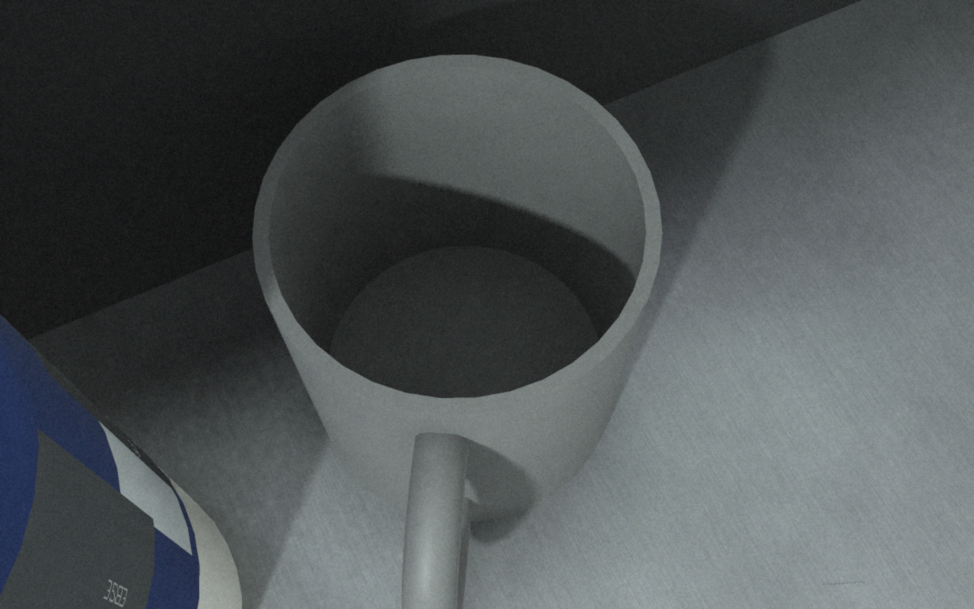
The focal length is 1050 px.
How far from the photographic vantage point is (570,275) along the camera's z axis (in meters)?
0.267

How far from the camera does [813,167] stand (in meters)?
0.294

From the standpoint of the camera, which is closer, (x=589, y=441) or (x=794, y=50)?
(x=589, y=441)

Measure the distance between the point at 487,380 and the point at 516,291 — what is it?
2.6cm

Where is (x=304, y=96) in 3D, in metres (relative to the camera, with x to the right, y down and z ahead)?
(-0.042, -0.047, 0.238)

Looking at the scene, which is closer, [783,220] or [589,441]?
[589,441]

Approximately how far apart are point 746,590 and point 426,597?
98 millimetres

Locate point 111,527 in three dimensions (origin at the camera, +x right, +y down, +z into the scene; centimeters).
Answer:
(-5.7, 3.4, 15.9)

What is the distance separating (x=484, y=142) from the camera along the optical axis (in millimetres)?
233

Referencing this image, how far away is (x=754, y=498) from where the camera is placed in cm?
25.5

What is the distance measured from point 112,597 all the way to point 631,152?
0.393 feet

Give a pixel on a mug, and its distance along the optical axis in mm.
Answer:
[458, 288], 274 mm

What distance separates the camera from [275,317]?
0.612ft

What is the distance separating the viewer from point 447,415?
0.179 metres

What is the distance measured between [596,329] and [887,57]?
5.02 inches

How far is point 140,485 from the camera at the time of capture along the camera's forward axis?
0.588ft

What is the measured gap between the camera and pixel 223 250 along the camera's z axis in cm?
27.8

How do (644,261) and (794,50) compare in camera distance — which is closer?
(644,261)
